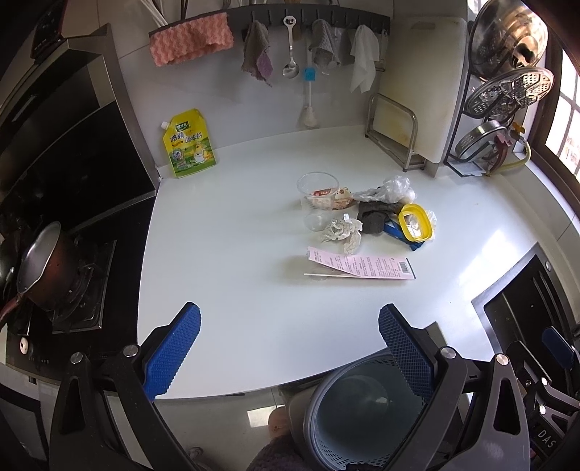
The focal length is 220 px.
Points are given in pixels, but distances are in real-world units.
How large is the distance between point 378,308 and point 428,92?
487 mm

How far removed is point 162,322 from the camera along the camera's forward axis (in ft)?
1.02

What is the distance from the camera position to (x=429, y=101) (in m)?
0.36

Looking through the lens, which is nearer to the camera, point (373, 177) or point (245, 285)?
point (245, 285)

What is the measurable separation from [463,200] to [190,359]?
0.69 m

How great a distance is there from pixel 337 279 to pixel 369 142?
0.50 metres

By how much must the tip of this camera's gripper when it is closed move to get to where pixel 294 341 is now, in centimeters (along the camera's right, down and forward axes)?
(0.6, 10.4, 15.9)

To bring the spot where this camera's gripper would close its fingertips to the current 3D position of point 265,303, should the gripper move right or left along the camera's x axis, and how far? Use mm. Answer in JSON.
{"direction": "left", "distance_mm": 38}

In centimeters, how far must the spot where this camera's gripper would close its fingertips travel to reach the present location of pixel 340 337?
19.9

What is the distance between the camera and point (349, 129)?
2.056ft

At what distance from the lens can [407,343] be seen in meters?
0.08

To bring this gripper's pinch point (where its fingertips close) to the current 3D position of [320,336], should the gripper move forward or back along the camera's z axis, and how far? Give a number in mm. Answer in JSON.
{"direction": "forward", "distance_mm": 161}

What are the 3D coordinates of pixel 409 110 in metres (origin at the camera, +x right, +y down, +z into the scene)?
(0.288, -0.319, 0.410)

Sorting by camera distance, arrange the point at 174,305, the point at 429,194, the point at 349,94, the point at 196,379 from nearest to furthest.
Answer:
the point at 196,379, the point at 174,305, the point at 429,194, the point at 349,94

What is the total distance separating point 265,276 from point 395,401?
1.590ft

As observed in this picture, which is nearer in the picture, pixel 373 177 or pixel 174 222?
pixel 174 222

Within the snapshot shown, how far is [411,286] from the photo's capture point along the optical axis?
1.069 feet

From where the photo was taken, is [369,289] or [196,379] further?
[369,289]

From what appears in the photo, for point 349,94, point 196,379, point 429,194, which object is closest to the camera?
point 196,379

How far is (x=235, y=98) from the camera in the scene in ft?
1.57

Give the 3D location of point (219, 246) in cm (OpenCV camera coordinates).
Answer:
(-13.2, 0.7, 40.0)

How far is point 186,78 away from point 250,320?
1.853 feet

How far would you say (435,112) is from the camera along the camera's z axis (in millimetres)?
353

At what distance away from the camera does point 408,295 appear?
317 mm

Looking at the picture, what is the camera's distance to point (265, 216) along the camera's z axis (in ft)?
1.45

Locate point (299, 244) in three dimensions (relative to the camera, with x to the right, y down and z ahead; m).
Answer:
(0.016, 0.003, 0.392)

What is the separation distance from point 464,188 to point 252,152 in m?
0.63
